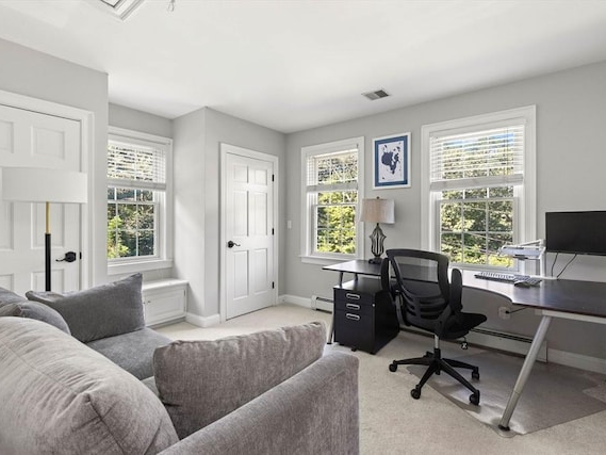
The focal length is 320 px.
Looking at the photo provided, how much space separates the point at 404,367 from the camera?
8.79 ft

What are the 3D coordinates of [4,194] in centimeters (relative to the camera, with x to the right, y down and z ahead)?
(-187, -21, 198)

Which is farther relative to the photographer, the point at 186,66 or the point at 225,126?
the point at 225,126

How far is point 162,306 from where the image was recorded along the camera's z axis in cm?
361

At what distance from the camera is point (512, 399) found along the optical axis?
1883 mm

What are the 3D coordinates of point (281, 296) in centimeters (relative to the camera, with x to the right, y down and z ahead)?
(-32, 103, 471)

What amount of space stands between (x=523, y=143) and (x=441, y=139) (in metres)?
0.74

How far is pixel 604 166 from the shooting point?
2.57 metres

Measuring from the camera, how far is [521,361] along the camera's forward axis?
2.74 metres

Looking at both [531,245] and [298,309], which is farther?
[298,309]

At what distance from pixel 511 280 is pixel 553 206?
88 cm

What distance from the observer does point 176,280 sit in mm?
3832

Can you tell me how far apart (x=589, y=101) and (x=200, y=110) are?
3.72m

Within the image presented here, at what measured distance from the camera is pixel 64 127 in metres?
2.58

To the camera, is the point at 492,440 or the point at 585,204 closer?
the point at 492,440

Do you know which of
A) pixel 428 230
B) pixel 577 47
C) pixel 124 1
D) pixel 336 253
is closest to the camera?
pixel 124 1

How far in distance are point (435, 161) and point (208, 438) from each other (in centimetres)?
341

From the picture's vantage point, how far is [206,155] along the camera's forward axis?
143 inches

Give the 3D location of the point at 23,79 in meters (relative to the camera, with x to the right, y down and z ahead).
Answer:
(-2.11, -1.12, 2.38)

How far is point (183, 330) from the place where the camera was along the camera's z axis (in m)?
3.52

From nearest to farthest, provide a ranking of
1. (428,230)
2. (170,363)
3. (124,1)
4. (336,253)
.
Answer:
(170,363)
(124,1)
(428,230)
(336,253)

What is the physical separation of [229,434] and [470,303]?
307cm

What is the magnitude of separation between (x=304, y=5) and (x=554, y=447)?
115 inches
